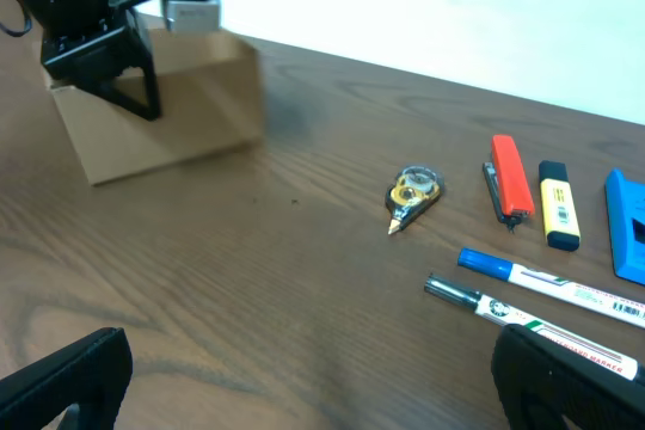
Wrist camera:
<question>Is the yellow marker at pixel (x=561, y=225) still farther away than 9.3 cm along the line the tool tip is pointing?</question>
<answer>yes</answer>
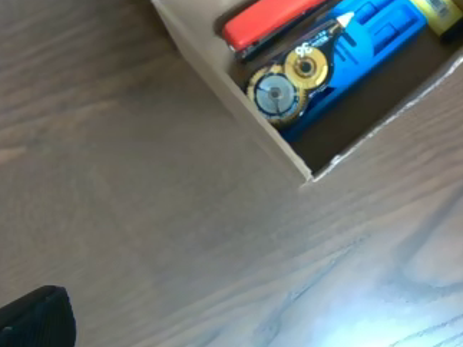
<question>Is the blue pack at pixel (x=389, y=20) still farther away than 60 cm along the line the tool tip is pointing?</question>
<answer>no</answer>
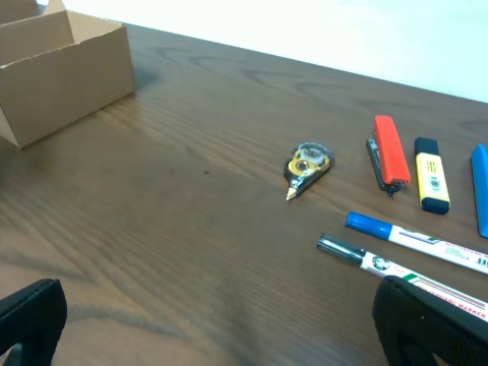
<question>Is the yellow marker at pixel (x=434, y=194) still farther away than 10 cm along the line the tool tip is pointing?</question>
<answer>yes</answer>
